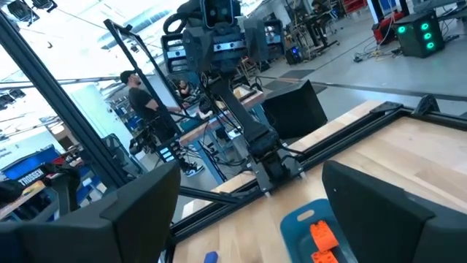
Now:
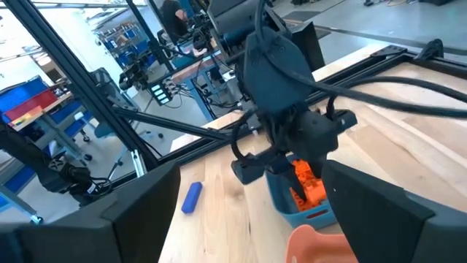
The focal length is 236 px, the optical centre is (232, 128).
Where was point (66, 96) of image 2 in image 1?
[76, 162]
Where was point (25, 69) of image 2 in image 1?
[40, 139]
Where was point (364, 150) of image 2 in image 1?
hidden
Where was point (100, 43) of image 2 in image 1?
[111, 110]
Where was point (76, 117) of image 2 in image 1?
[84, 184]
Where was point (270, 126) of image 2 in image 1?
moved
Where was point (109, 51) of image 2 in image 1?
[119, 117]
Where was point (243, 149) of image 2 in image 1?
[256, 213]
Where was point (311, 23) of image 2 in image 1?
[308, 81]
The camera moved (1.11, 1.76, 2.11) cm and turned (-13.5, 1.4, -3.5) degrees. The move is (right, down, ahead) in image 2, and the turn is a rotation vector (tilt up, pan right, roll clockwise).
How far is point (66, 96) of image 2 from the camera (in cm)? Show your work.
Match in image 1: (76, 162)
Lens distortion: small
Corrected for the turn = (76, 162) rotated by (13.5, -1.4, 3.5) degrees = (68, 96)
Disparity in x = 68 - 66 = 2 px, too small to triangulate
Depth by eye ≈ 342.8 cm
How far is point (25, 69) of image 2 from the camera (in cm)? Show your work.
Match in image 1: (40, 139)
Lens distortion: small
Corrected for the turn = (40, 139) rotated by (13.5, -1.4, 3.5) degrees = (27, 70)
Disparity in x = 27 - 25 = 2 px, too small to triangulate
Depth by eye ≈ 393.0 cm
